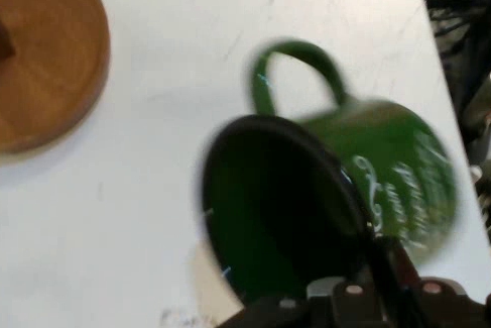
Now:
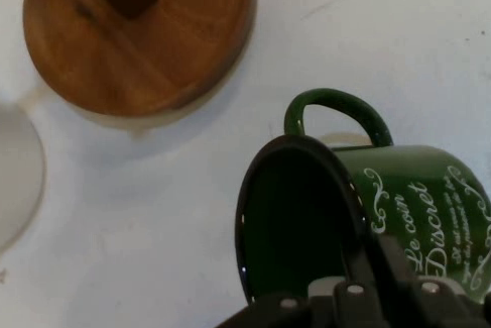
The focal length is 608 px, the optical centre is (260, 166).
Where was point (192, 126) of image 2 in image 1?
[26, 171]
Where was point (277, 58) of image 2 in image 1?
[117, 126]
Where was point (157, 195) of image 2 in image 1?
out of view
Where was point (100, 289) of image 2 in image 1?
out of view
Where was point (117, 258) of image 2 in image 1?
out of view
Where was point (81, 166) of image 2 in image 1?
out of view
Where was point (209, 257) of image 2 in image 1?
[17, 295]
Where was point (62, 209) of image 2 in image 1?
out of view
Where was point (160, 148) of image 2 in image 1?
out of view
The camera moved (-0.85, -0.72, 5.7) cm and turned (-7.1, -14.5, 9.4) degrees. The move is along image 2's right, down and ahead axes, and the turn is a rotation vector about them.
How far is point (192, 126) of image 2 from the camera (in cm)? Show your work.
Match in image 1: (26, 171)
Lens distortion: small
Without the rotation = (26, 171) rotated by (7.1, 14.5, -9.4) degrees = (187, 121)
Disparity in x = 187 − 192 = -5 px, too small to triangulate
Depth by eye ≈ 35.8 cm
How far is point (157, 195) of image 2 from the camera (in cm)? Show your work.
Match in image 1: out of view, so can't triangulate
Depth by eye ≈ 35.8 cm
